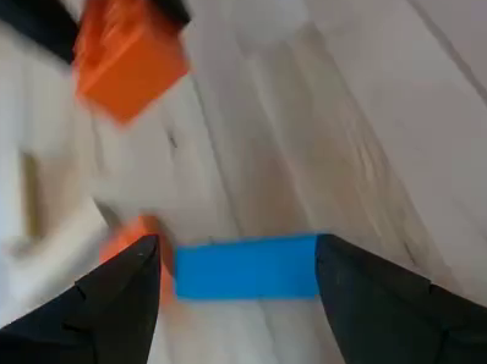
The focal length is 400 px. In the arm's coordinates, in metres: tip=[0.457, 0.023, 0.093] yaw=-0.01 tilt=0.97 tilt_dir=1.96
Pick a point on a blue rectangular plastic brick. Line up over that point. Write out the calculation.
Blue rectangular plastic brick: pixel (246, 268)
Where the gripper would land: (315, 309)
Offset right in the image ~ -0.023 m
Offset up in the image ~ 0.017 m
Image right, in the arm's axes = (cos(yaw), sin(yaw)) = (cos(-0.01), sin(-0.01)) = (1.000, -0.010)
Image up, in the arm's axes = (-sin(yaw), cos(yaw)) = (0.010, 1.000)
Move = offset right * image right + offset up * image up = -0.023 * (1.000, -0.010) + 0.017 * (0.010, 1.000) = (-0.023, 0.017) m
Goal = tip + move = (0.457, 0.023) + (-0.023, 0.017) = (0.434, 0.040) m
Distance to move = sqrt((-0.023)**2 + 0.017**2) = 0.029 m
Lined up before moving (within 0.02 m)? 0.029 >= 0.02, so no
